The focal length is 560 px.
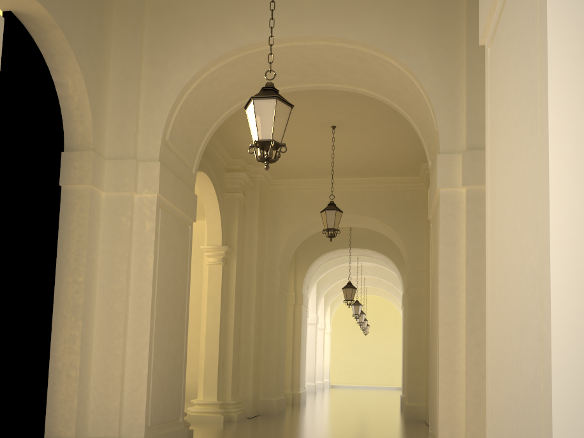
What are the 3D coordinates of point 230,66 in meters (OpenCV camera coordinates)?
(-0.84, -2.04, 8.12)

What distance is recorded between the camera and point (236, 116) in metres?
12.4

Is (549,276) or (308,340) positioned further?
(308,340)

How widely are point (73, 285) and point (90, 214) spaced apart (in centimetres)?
91

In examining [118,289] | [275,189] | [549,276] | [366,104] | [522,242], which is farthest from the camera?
[275,189]

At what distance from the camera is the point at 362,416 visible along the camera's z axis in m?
15.2

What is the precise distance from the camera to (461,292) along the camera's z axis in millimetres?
6519

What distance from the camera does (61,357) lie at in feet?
22.0

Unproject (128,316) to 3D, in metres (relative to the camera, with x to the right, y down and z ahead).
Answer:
(-2.10, 1.25, 7.12)

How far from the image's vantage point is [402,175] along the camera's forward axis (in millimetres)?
15498

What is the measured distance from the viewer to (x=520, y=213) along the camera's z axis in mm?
2687

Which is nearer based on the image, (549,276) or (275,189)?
(549,276)

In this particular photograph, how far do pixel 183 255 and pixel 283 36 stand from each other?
3.30 m

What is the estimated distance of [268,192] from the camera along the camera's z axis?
644 inches

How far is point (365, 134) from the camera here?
13.0 metres

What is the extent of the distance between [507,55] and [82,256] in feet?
18.1

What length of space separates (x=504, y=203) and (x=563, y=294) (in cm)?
102

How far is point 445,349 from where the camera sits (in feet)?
20.9

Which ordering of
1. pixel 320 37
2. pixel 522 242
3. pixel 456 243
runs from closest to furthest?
pixel 522 242 < pixel 456 243 < pixel 320 37

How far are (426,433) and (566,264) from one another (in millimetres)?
10402

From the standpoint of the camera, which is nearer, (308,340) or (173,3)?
(173,3)

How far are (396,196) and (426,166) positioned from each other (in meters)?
1.43

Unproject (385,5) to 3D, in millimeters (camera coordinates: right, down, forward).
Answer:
(1190, -2664, 7616)
